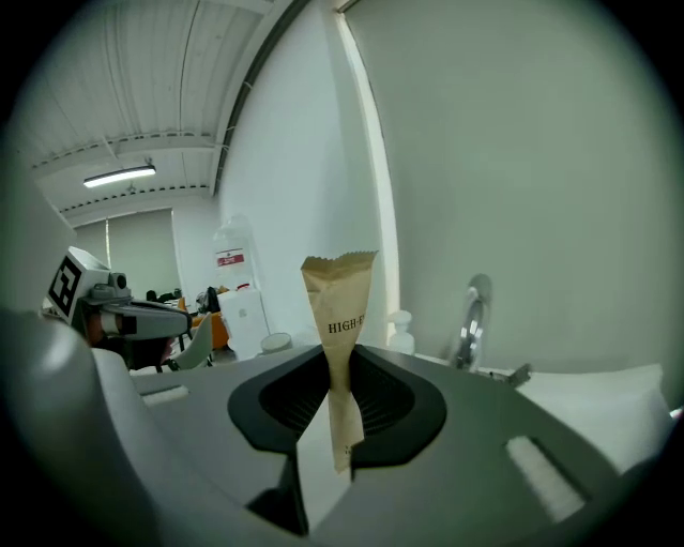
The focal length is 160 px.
Input: Estimate how far from the lens the tan paper wrapper @ (339, 293) is.
A) 0.188 m B) 0.089 m
Output: B
Input: How much distance separates the camera from pixel (392, 303)?
A) 0.979 m B) 0.492 m C) 3.879 m D) 1.949 m
Output: B
Input: What distance separates the tan paper wrapper @ (339, 293) from pixel (444, 156)?
A) 0.303 m B) 0.464 m C) 0.198 m D) 0.710 m
Output: B
Input: between pixel (491, 271) and pixel (241, 343) which is further from camera
A) pixel (241, 343) B) pixel (491, 271)
Output: A
